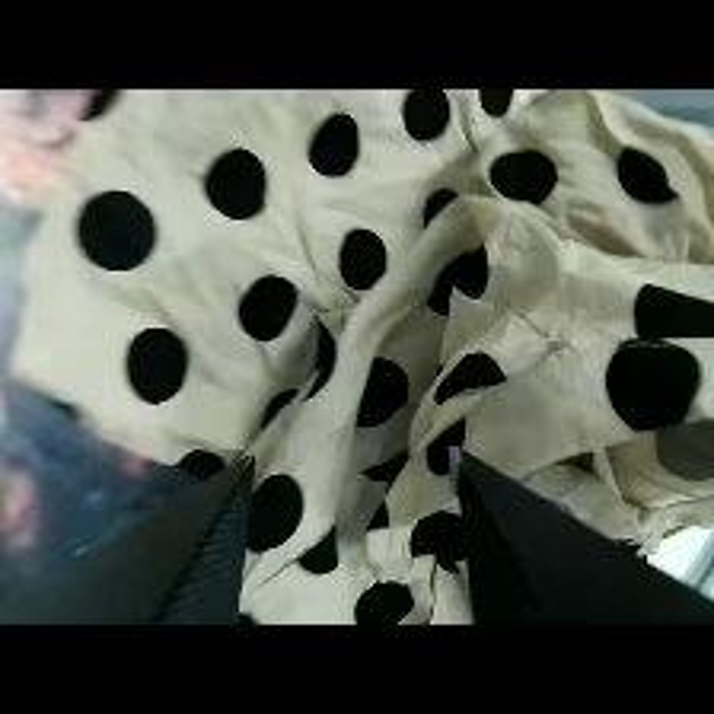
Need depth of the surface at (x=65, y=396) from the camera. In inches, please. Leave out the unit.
9.9
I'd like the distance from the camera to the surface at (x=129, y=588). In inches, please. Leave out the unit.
4.3
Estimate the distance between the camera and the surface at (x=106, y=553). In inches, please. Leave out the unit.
4.6
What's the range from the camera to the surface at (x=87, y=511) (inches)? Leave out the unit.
10.4
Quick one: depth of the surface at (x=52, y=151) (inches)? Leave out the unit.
9.4
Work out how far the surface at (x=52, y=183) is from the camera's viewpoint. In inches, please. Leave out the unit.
9.4
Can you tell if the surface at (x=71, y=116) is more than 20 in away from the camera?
no
